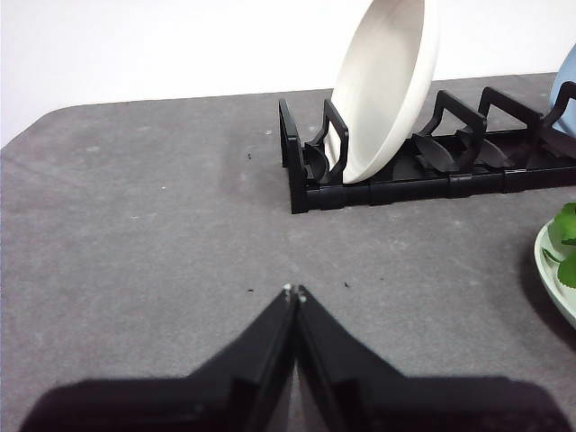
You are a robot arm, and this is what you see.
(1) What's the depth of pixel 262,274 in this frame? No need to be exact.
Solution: 323mm
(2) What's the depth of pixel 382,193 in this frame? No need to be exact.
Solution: 399mm
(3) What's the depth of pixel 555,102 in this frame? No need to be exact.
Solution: 484mm
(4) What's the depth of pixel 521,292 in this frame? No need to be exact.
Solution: 297mm
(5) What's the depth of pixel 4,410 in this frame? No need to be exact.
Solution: 232mm
